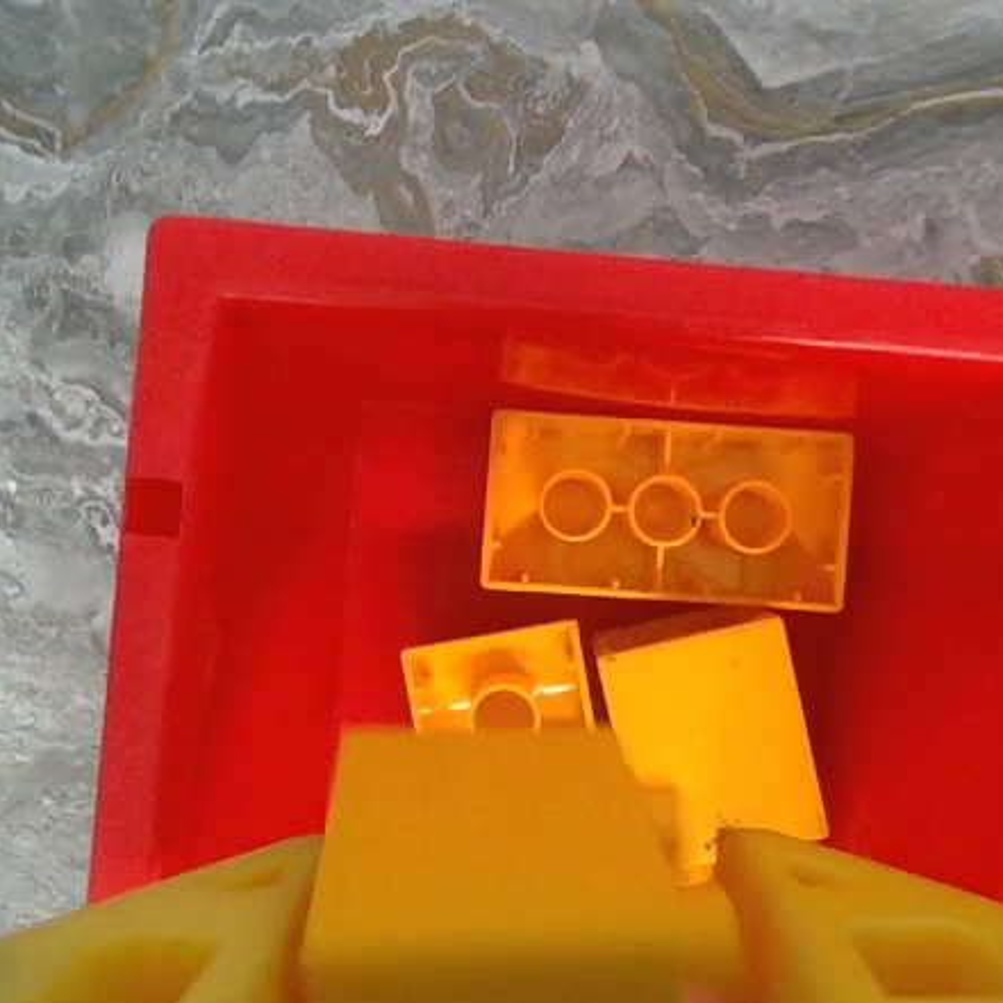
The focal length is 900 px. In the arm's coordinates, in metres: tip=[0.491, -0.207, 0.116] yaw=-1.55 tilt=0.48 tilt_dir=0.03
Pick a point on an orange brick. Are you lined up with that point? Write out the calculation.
Orange brick: pixel (465, 831)
Where the gripper would land: (530, 883)
Error right in the image: about -0.005 m
Error up in the image: about 0.009 m
Image right, in the arm's axes = (cos(yaw), sin(yaw)) = (cos(-1.55), sin(-1.55)) = (0.021, -1.000)
Image up, in the arm's axes = (-sin(yaw), cos(yaw)) = (1.000, 0.021)
Move = error right * image right + error up * image up = -0.005 * (0.021, -1.000) + 0.009 * (1.000, 0.021) = (0.009, 0.005) m
Goal = tip + move = (0.491, -0.207) + (0.009, 0.005) = (0.500, -0.202) m
Length of the move = sqrt(0.009^2 + 0.005^2) = 0.010 m
Lined up (within 0.02 m)? 0.010 < 0.02, so yes
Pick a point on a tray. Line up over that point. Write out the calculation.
Tray: pixel (155, 572)
Where the gripper would land: (530, 883)
Error right in the image: about -0.044 m
Error up in the image: about 0.033 m
Image right, in the arm's axes = (cos(yaw), sin(yaw)) = (cos(-1.55), sin(-1.55)) = (0.021, -1.000)
Image up, in the arm's axes = (-sin(yaw), cos(yaw)) = (1.000, 0.021)
Move = error right * image right + error up * image up = -0.044 * (0.021, -1.000) + 0.033 * (1.000, 0.021) = (0.032, 0.045) m
Goal = tip + move = (0.491, -0.207) + (0.032, 0.045) = (0.523, -0.162) m
Length of the move = sqrt(0.032^2 + 0.045^2) = 0.055 m
Lined up before moving (within 0.02 m)? 0.055 >= 0.02, so no
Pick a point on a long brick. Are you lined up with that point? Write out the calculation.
Long brick: pixel (667, 512)
Where the gripper would land: (530, 883)
Error right in the image: about 0.024 m
Error up in the image: about 0.043 m
Image right, in the arm's axes = (cos(yaw), sin(yaw)) = (cos(-1.55), sin(-1.55)) = (0.021, -1.000)
Image up, in the arm's axes = (-sin(yaw), cos(yaw)) = (1.000, 0.021)
Move = error right * image right + error up * image up = 0.024 * (0.021, -1.000) + 0.043 * (1.000, 0.021) = (0.044, -0.023) m
Goal = tip + move = (0.491, -0.207) + (0.044, -0.023) = (0.535, -0.230) m
Length of the move = sqrt(0.044^2 + (-0.023)^2) = 0.050 m
Lined up (within 0.02 m)? 0.050 >= 0.02, so no
